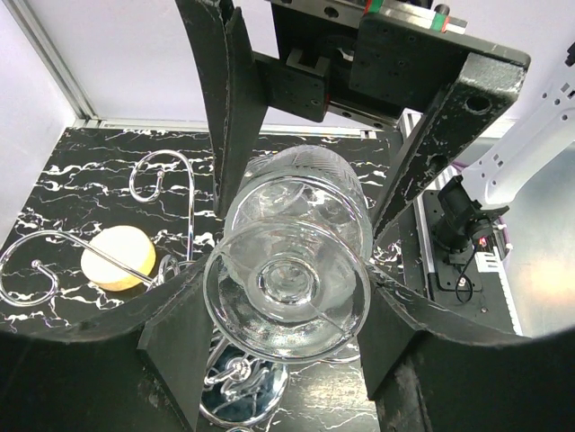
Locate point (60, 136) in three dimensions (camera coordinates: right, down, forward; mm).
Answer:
(-494, -179, 751)

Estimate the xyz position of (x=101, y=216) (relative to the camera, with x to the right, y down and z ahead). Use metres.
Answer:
(-0.349, -0.005, 0.647)

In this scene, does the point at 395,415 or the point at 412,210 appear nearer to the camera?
the point at 395,415

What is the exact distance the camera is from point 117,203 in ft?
2.170

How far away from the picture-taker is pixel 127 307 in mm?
89

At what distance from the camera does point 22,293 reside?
56.9 cm

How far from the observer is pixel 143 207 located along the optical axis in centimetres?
65.8

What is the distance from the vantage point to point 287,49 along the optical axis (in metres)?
0.178

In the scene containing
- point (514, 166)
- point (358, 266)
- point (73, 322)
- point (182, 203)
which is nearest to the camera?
point (358, 266)

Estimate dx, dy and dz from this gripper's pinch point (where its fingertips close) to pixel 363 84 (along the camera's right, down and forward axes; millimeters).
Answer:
(37, -82, 13)

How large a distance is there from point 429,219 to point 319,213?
0.548m

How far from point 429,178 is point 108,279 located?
1.734 feet

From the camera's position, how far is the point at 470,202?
1.635 ft

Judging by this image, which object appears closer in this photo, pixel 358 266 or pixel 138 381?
pixel 138 381

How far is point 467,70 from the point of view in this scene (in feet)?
0.395

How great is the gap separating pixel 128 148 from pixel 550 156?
726 millimetres

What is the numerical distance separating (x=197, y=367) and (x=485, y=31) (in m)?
0.753

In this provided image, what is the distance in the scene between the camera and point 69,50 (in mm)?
689

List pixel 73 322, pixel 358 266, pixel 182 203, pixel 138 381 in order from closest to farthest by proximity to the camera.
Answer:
pixel 138 381, pixel 358 266, pixel 73 322, pixel 182 203

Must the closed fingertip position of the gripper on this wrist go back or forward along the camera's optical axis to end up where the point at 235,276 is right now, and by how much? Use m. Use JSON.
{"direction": "back", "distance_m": 0.032}

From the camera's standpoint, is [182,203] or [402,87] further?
[182,203]

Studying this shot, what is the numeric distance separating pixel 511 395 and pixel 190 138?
2.523 ft

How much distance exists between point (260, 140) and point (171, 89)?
0.228 m

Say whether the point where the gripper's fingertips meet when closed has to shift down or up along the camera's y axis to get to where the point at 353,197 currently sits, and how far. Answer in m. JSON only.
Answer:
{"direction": "up", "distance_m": 0.029}

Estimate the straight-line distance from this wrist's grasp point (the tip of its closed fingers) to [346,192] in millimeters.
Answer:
41

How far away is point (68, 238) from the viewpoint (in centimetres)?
62.1

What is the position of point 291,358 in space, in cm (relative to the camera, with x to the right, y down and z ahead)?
(0.1, 4.8, 11.9)
